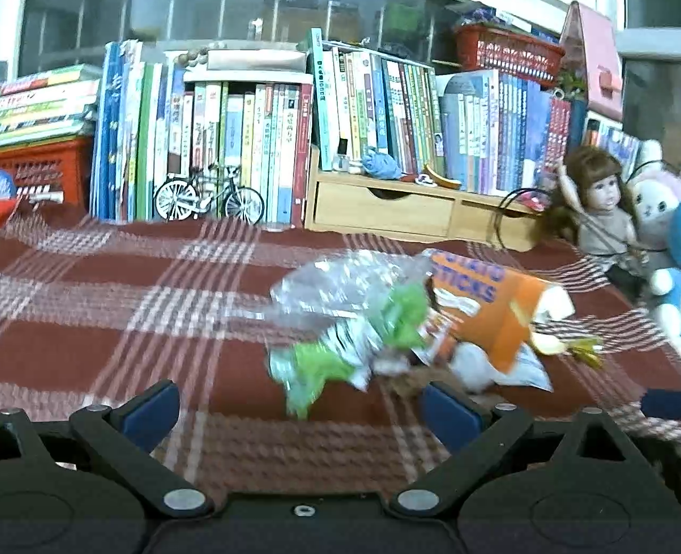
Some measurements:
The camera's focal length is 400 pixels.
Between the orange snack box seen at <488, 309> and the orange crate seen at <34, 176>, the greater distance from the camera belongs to the orange crate.
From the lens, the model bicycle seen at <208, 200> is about 24 inches away.
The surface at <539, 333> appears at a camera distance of 14 inches.
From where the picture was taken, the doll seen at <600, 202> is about 22 inches away.
